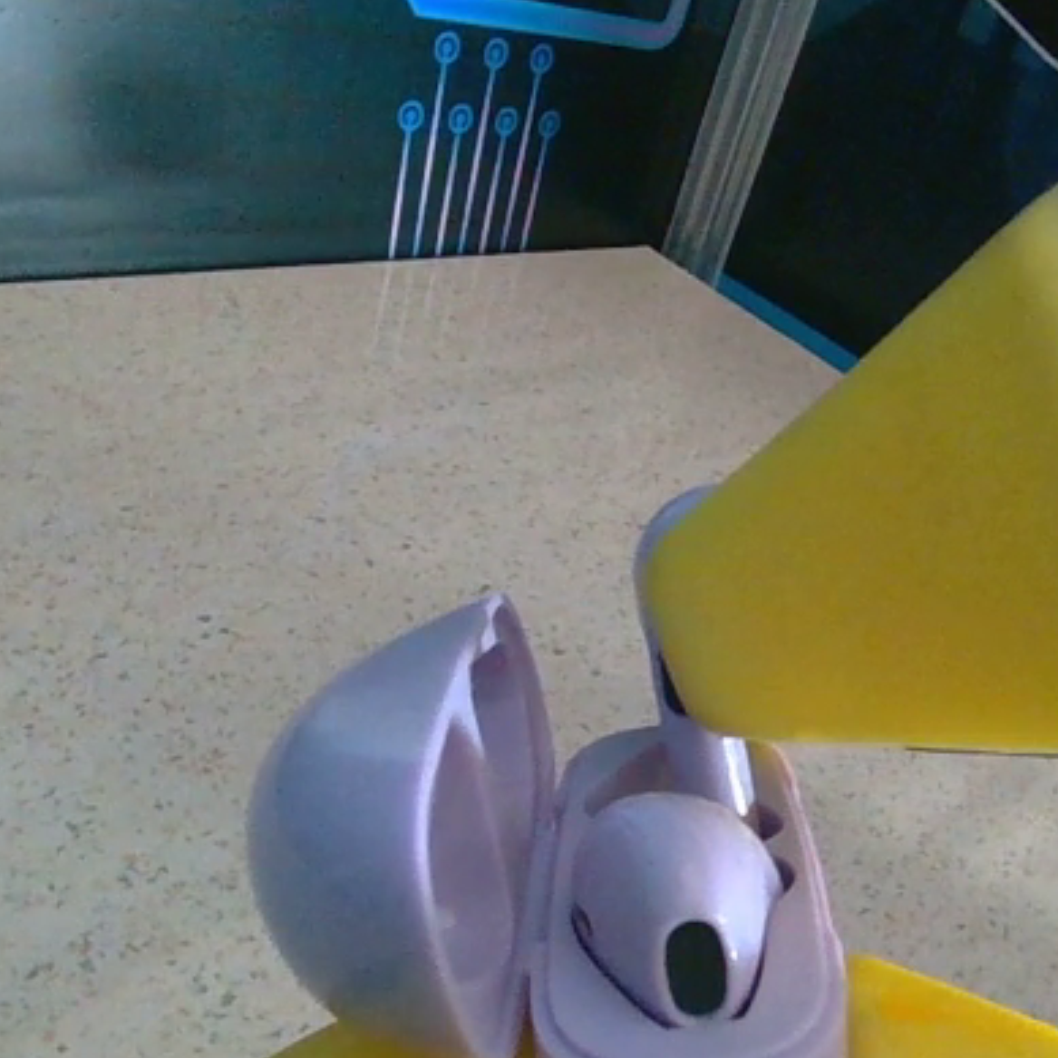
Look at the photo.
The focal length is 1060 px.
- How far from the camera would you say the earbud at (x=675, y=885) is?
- Roughly 6 cm from the viewpoint.
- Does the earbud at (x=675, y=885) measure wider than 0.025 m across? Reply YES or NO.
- NO
